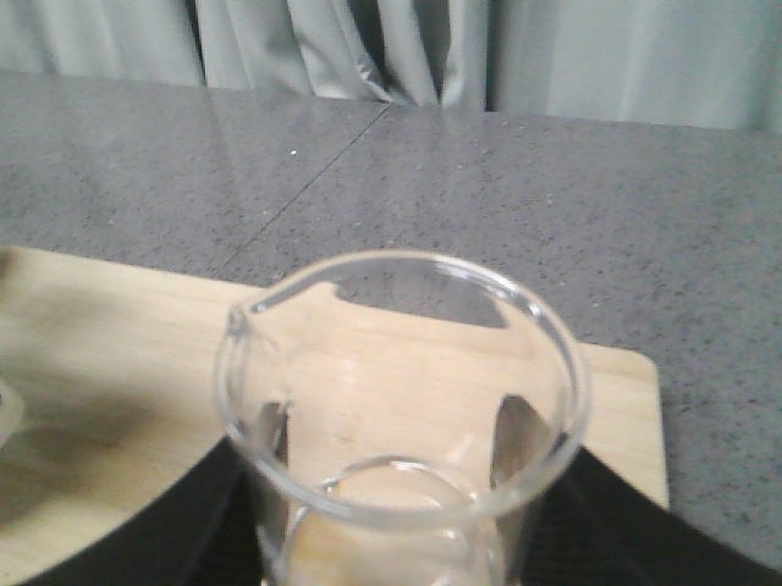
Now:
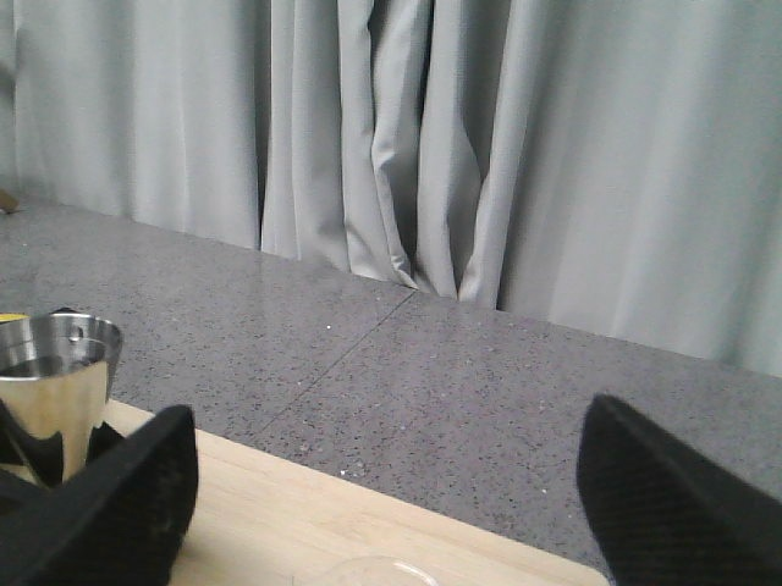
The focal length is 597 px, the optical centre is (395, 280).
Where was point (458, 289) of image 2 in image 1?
[440, 95]
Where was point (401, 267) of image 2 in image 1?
[370, 78]
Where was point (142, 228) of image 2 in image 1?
[68, 80]
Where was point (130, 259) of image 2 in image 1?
[55, 112]
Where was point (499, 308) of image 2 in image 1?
[489, 109]
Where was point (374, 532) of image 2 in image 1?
[365, 347]
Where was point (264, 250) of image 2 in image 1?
[211, 85]
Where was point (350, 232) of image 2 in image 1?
[304, 46]
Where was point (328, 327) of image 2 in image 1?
[292, 153]
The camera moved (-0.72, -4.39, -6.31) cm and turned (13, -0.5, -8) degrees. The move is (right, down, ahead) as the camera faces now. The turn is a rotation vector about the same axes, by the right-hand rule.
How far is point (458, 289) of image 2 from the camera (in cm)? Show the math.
Same point in image 1: (440, 95)
Lens distortion: small
Without the rotation = (440, 95) rotated by (-13, 0.5, 8) degrees = (458, 243)
Shift in y = 243 − 289 = -46 px
Pixels from centre = 243 − 280 = -37 px
Depth = (focal length × move down − pixels from centre × move ahead) / shift = (597 × (-4.39) − (-37) × (-6.31)) / (-46) = (-2620.83 − 233.47) / (-46) = -2854.3 / (-46) = 62.1 cm
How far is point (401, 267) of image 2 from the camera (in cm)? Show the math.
Same point in image 1: (370, 78)
Lens distortion: small
Without the rotation = (370, 78) rotated by (-13, 0.5, 8) degrees = (394, 219)
Shift in y = 219 − 267 = -48 px
Pixels from centre = 219 − 280 = -61 px
Depth = (focal length × move down − pixels from centre × move ahead) / shift = (597 × (-4.39) − (-61) × (-6.31)) / (-48) = (-2620.83 − 384.91) / (-48) = -3005.74 / (-48) = 62.6 cm
